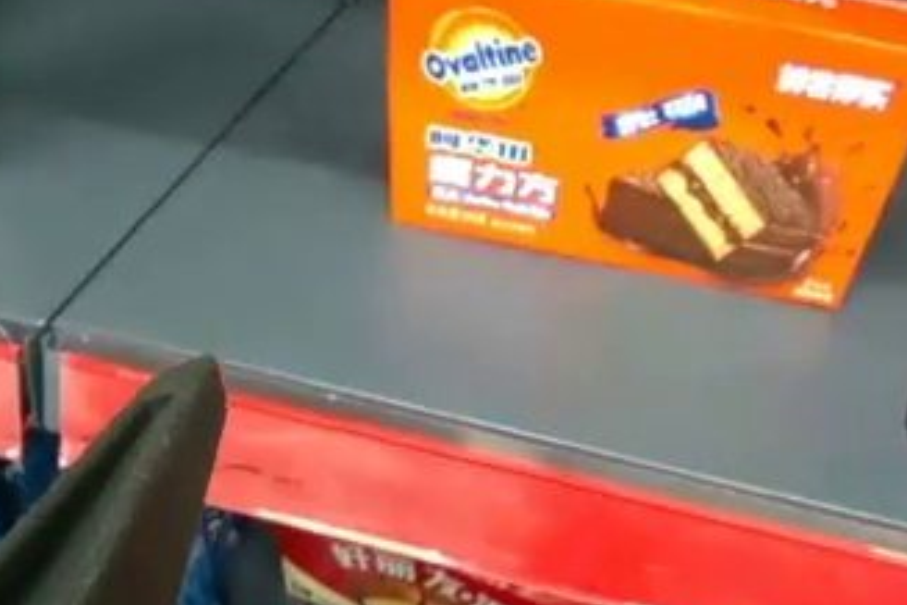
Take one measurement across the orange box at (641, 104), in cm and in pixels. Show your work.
Actual span ≈ 17.9 cm
Edges: (388, 54), (905, 157)
Span in the image = √((905 − 388)² + (157 − 54)²) = 527 px
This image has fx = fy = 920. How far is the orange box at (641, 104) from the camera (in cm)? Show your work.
Distance from the camera = focal length × actual span / span in the image = 920 × 17.9 / 527 = 31.2 cm
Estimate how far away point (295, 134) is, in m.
0.399
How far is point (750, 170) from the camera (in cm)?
32.2
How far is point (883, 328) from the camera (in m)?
0.346
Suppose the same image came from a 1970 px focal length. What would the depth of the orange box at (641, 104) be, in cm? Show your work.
Distance from the camera = focal length × actual span / span in the image = 1970 × 17.9 / 527 = 66.9 cm
